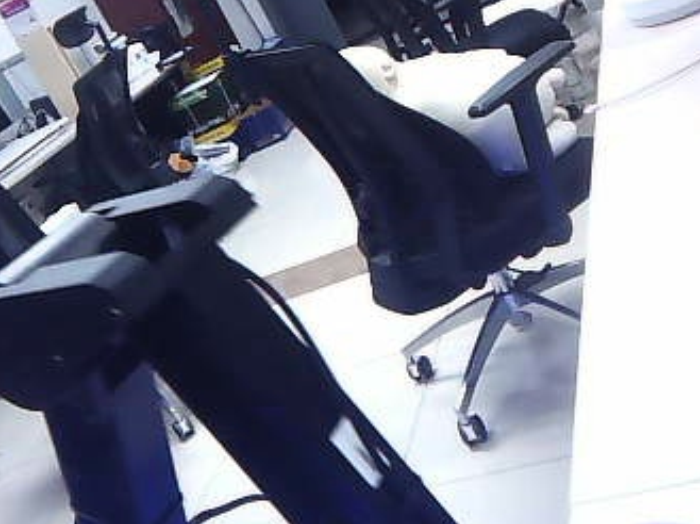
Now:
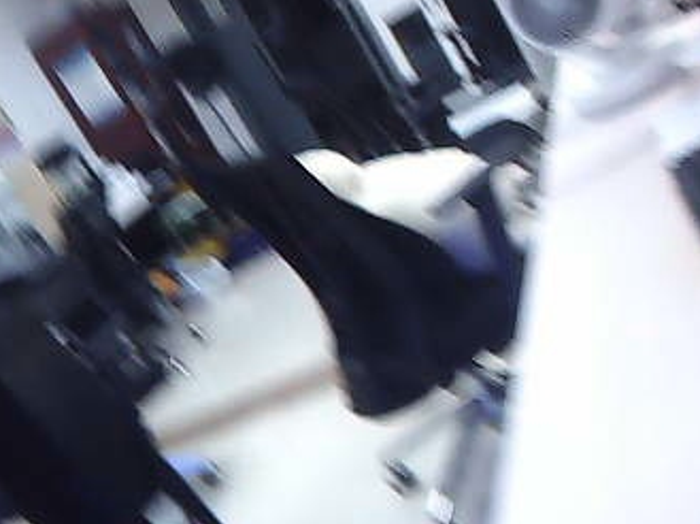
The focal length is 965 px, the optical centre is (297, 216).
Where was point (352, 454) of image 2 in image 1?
[370, 343]
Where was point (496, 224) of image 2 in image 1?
[532, 127]
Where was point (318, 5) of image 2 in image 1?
out of view
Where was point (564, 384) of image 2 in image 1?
[630, 304]
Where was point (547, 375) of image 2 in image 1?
[612, 294]
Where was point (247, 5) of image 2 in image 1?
out of view
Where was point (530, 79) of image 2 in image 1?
out of view
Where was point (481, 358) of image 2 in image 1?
[511, 257]
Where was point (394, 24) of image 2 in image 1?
out of view
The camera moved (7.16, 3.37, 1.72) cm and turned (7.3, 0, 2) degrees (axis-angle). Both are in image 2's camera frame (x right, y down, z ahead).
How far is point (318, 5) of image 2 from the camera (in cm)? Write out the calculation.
Match in image 1: out of view, so can't triangulate
Depth ≈ 563.4 cm
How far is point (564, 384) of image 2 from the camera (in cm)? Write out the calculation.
Match in image 1: (630, 304)
Lens distortion: small
With the camera's turn undone = (630, 304) rotated by (-7.3, 0, -2) degrees = (642, 418)
Shift in x = 642 − 564 = 78 px
Pixels from centre = 642 − 297 = 345 px
Depth = (focal length × move right − pixels from centre × move ahead) / shift = (965 × 7.16 − 345 × 1.72) / 78 = (6909.4 − 593.4) / 78 = 6316 / 78 = 81.0 cm
